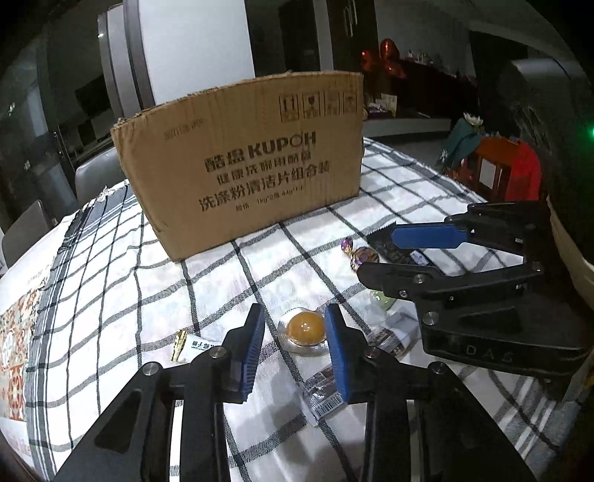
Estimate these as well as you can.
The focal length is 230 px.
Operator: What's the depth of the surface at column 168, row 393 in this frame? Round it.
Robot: around 6 cm
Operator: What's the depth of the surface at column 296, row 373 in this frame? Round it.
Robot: around 13 cm
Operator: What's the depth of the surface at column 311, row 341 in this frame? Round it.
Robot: around 14 cm
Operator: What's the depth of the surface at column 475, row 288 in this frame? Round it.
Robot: around 7 cm
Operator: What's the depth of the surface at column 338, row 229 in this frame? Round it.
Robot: around 23 cm
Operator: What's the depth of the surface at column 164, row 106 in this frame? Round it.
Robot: around 12 cm
